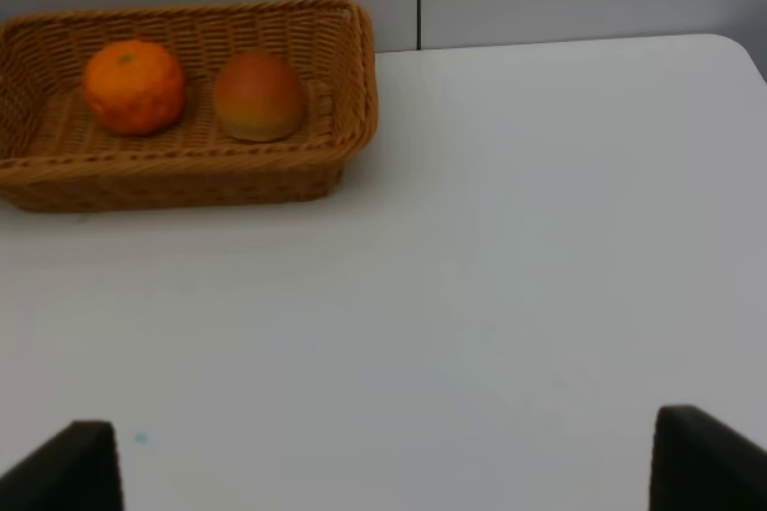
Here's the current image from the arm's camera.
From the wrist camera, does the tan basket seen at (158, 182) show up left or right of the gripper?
left

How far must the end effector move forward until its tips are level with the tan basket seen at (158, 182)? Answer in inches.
15.7 inches

